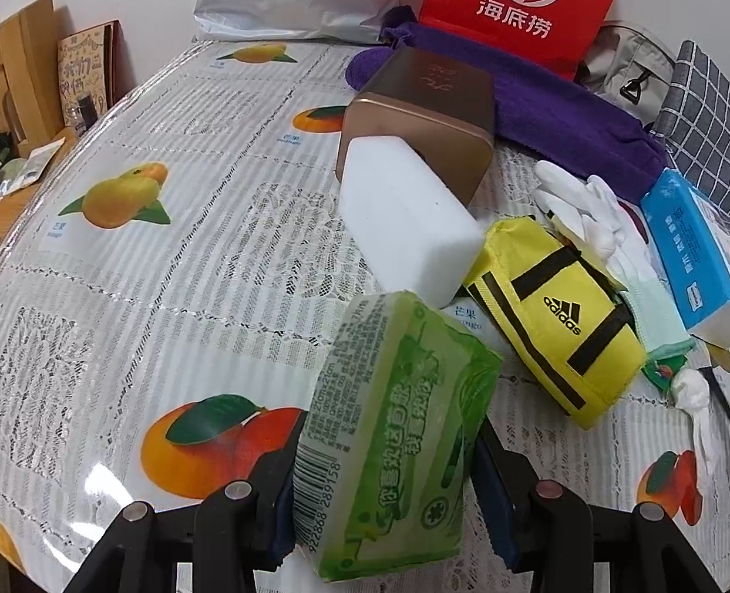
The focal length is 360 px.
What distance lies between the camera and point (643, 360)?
143 mm

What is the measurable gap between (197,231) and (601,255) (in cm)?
23.1

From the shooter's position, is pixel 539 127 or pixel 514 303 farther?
pixel 539 127

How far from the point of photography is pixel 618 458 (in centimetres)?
14.4

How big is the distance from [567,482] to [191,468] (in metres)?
0.168

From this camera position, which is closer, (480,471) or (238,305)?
(480,471)

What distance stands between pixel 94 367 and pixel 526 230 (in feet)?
0.747

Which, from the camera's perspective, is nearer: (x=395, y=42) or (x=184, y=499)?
(x=184, y=499)

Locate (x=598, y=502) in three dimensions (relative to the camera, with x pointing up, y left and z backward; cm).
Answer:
(-10.1, -11.5, -13.0)

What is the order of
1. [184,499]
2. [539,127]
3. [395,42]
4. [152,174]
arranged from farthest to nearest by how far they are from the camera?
[395,42] → [539,127] → [152,174] → [184,499]

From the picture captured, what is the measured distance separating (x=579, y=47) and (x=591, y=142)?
22.6 cm

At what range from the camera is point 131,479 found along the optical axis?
4.34 inches

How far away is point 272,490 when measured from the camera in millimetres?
73

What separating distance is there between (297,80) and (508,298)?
0.277 meters

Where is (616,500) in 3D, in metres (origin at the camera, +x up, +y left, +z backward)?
(-0.104, -0.130, -0.131)

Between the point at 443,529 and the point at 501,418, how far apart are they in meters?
0.083

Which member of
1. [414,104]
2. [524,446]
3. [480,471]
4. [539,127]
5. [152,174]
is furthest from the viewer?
[539,127]

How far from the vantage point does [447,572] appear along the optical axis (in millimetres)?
110

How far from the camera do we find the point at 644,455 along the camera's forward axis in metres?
0.146

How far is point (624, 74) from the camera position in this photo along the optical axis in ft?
1.142

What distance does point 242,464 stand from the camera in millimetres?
124

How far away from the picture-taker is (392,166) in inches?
6.12

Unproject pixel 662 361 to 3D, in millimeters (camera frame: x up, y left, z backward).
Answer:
(-38, -194, -175)
